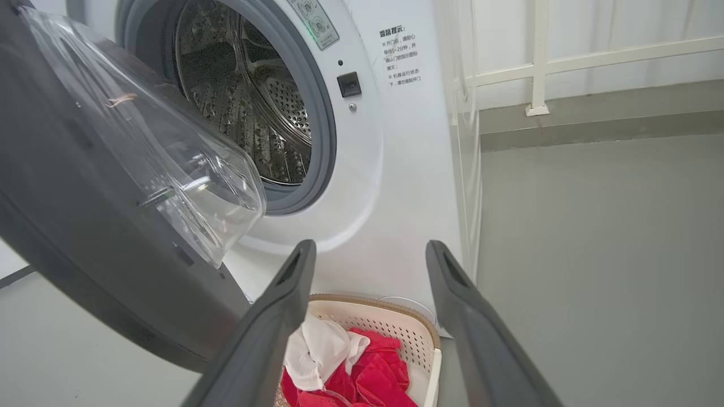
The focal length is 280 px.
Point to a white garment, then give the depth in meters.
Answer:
(317, 350), 0.429 meters

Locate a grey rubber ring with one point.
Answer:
[323,130]

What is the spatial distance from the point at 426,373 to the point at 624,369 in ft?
0.99

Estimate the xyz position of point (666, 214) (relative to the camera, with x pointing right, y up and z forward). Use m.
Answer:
(0.692, -0.026, 0.603)

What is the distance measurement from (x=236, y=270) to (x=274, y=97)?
0.44 metres

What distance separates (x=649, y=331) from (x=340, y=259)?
52.5cm

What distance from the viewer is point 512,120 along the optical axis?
101.5 cm

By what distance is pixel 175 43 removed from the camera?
0.41 m

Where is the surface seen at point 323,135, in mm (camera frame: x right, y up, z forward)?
(-48, 84, 347)

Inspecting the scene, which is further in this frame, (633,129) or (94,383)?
(633,129)

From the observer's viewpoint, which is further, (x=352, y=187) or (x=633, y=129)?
(x=633, y=129)

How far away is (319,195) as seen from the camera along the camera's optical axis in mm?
422

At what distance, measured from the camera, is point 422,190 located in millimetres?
328

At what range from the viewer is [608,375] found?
407mm

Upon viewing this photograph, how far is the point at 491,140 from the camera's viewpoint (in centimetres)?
100.2

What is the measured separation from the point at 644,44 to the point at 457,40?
1016 mm

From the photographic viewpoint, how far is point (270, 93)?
71.3 centimetres

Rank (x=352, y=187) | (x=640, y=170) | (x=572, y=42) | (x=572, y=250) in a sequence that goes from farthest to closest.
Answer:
(x=572, y=42) > (x=640, y=170) > (x=572, y=250) > (x=352, y=187)

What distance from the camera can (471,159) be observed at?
46.2cm

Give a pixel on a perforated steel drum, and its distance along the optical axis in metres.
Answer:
(255,118), 0.694 metres
